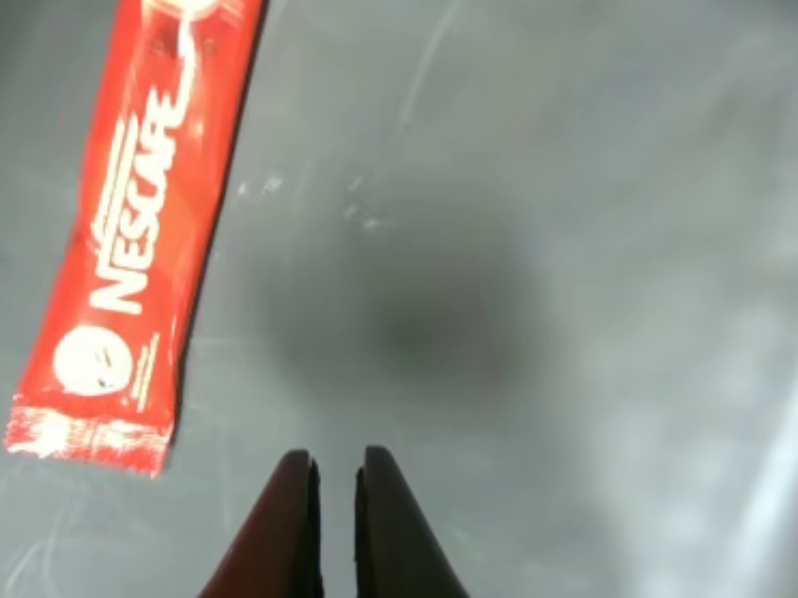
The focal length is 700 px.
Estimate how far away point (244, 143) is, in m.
0.160
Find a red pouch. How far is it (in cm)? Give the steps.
Location: (93, 416)
Edge pixels: (91, 134), (227, 166)
Span in the image = √((227 - 91)² + (166 - 134)²) = 140 px
Physical span ≈ 3.0 cm
Depth = focal length · physical span / span in the image = 700 · 3.0 / 140 = 15.0 cm
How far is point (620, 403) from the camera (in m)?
0.168
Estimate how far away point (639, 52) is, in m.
0.172
